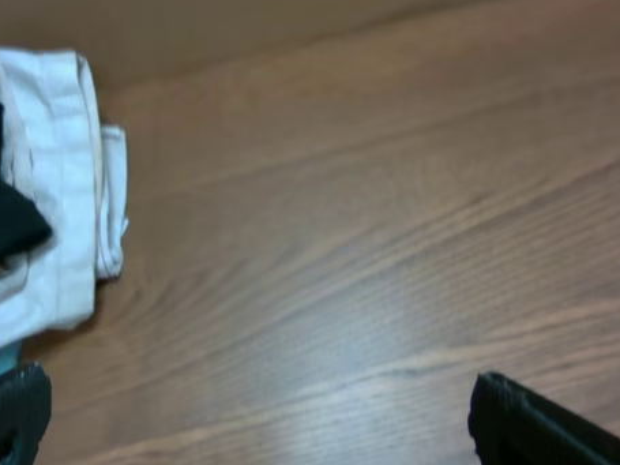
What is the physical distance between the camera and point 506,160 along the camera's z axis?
1.503ft

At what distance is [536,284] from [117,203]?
381mm

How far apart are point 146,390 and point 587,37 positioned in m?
0.611

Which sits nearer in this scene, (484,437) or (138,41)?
(484,437)

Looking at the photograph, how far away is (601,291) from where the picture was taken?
1.302ft

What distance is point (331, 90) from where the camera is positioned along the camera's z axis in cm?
49.3

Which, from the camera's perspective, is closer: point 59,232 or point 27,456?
point 27,456

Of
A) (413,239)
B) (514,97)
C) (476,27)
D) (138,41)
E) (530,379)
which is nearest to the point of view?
(530,379)

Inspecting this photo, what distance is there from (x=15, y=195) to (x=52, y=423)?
0.175 m

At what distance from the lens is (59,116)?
360 millimetres

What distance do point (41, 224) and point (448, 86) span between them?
429mm

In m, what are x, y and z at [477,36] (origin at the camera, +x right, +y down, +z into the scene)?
(0.196, -0.232, 0.543)

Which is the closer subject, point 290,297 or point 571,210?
point 290,297

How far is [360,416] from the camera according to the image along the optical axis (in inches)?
13.28

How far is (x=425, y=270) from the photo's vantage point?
397mm

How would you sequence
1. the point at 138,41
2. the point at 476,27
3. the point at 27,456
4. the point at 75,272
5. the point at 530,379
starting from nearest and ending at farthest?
the point at 27,456
the point at 75,272
the point at 530,379
the point at 138,41
the point at 476,27

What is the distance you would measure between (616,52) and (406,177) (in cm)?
31.1

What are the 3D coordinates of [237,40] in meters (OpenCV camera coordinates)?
(-0.083, -0.217, 0.493)

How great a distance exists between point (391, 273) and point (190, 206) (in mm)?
195

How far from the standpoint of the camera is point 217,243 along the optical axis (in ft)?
1.305

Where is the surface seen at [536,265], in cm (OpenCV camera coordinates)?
(19.4, 2.8, 40.5)

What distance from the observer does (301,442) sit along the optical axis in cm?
32.6

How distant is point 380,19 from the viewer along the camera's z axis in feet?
1.794
